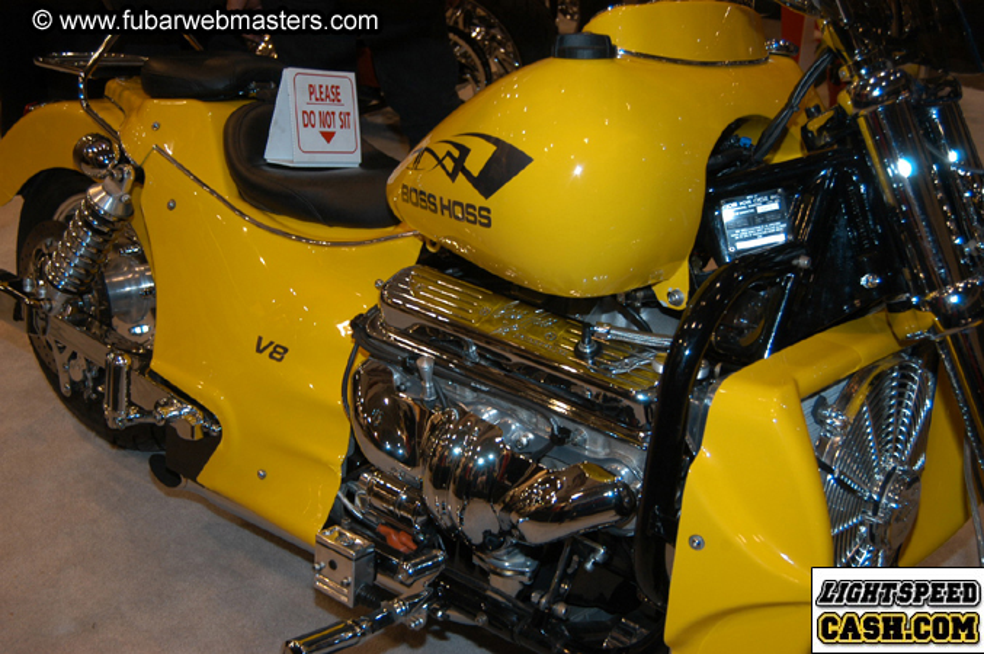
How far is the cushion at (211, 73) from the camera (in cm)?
228.4
